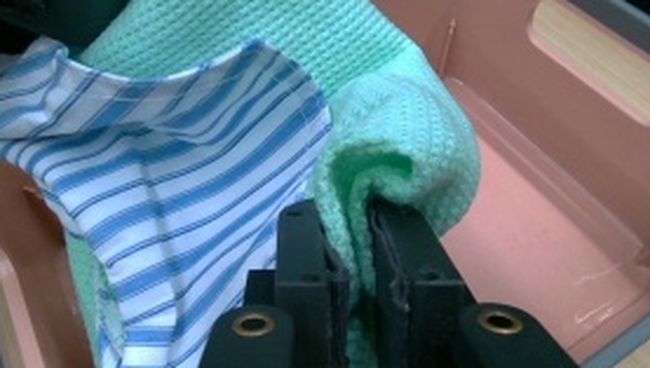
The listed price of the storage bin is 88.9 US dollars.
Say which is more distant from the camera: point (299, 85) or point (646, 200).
Point (646, 200)

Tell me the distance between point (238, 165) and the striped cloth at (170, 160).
About 2.6 centimetres

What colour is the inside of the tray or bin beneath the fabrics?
The inside of the tray or bin is a salmon pink colour.

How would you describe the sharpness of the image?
The image is somewhat soft and lacks fine detail, although the main objects remain clearly recognisable.

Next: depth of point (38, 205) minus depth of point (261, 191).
About 10.4 centimetres

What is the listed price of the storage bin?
The listed price of the storage bin is 88.9 US dollars.

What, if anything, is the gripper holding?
The gripper is holding a fold of textured green cloth between its jaws.

